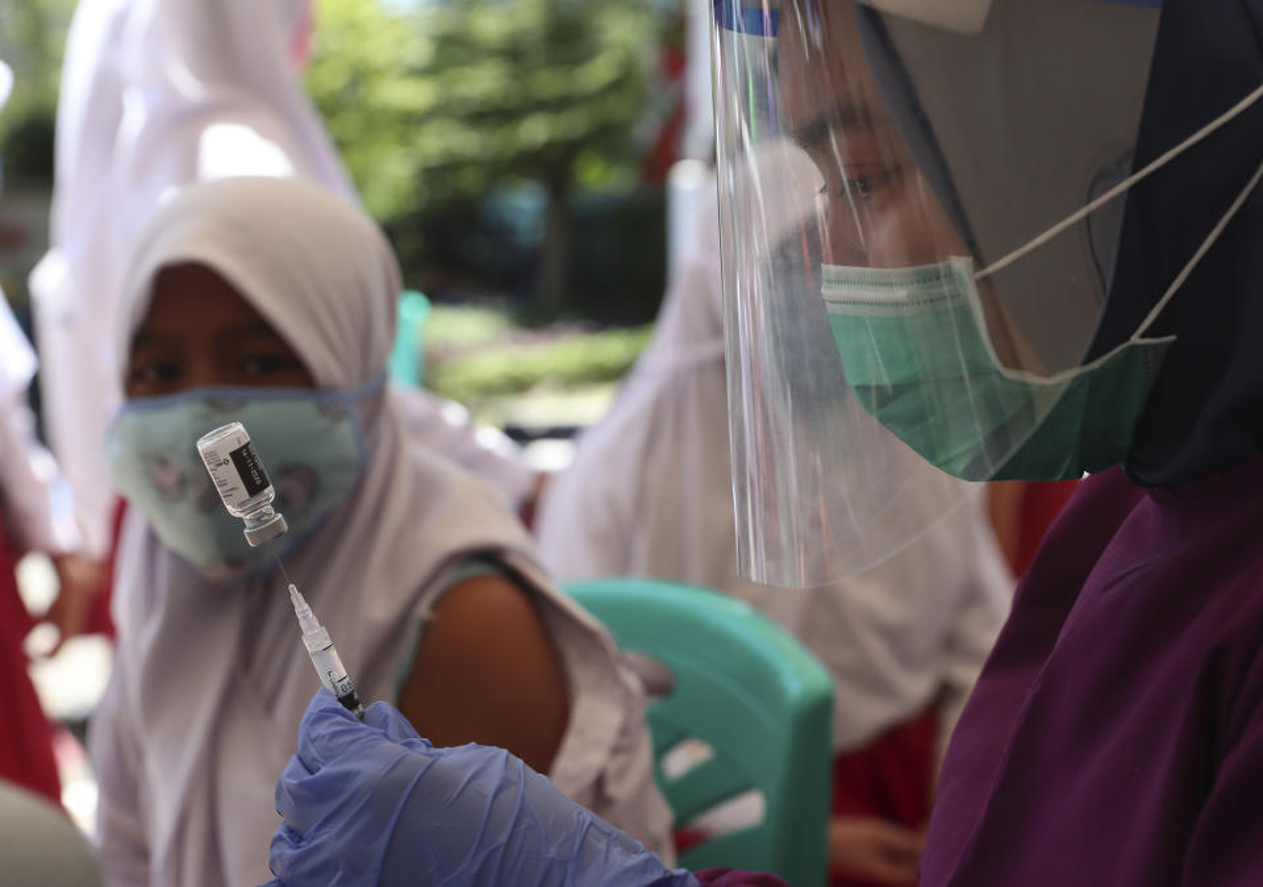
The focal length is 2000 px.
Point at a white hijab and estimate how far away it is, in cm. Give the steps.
Position in the image: (350, 574)
Edges: (261, 879), (319, 190)
Apparent span = √((319 - 261)² + (879 - 190)²) = 691 px
True span ≈ 35.1 cm
Distance from the camera = focal length · true span / apparent span = 2000 · 35.1 / 691 = 101.6 cm
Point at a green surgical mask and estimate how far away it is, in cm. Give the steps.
Position in the image: (970, 384)
Edges: (828, 311), (1130, 445)
Apparent span = √((1130 - 828)² + (445 - 311)²) = 330 px
True span ≈ 11.5 cm
Distance from the camera = focal length · true span / apparent span = 2000 · 11.5 / 330 = 69.7 cm
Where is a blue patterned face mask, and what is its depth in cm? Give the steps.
Position in the image: (278, 434)
Edges: (117, 487), (365, 445)
Apparent span = √((365 - 117)² + (487 - 445)²) = 252 px
True span ≈ 12.4 cm
Distance from the camera = focal length · true span / apparent span = 2000 · 12.4 / 252 = 98.4 cm
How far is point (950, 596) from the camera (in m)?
1.38
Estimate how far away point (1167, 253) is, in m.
0.67
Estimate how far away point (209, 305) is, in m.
1.01
